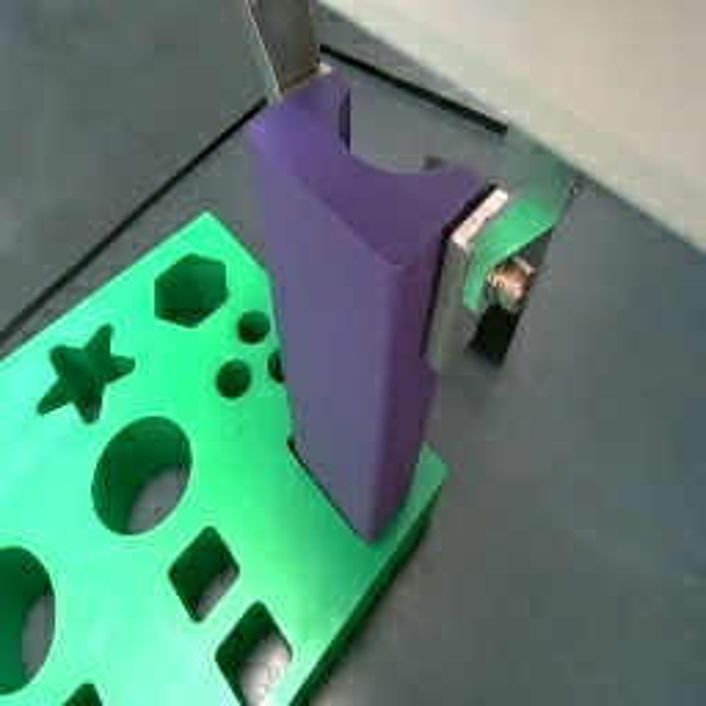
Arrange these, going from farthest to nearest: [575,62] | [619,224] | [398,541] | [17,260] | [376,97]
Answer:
[376,97] > [619,224] > [17,260] > [398,541] > [575,62]

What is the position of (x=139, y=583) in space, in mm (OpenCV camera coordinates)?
(-100, 83, 208)

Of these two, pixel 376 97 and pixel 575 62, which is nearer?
pixel 575 62

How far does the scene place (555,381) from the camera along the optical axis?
326 millimetres

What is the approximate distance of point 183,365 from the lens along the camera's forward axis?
266mm

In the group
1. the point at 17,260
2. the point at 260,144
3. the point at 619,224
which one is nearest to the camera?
the point at 260,144

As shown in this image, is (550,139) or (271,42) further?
(271,42)

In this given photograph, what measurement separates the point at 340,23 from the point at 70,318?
1.382ft

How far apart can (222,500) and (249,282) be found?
11.8 centimetres

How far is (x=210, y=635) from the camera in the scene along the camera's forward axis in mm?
198

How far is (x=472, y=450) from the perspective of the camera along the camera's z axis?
299mm

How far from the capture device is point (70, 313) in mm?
282

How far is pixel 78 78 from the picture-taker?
0.365 metres

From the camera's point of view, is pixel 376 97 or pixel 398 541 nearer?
pixel 398 541

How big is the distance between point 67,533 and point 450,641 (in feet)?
0.690

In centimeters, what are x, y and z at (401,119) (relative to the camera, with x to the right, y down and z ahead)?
(6.3, -19.8, 48.1)

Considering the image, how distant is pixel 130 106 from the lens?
39.1 cm

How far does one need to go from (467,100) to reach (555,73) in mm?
467

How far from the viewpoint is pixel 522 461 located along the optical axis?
0.296 meters

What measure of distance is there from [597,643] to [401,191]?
9.51 inches

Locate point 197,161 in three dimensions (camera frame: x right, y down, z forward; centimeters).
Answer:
(-15.0, -14.8, 43.5)

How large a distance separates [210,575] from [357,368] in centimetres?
16.8

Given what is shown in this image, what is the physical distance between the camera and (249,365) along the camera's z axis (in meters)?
0.267
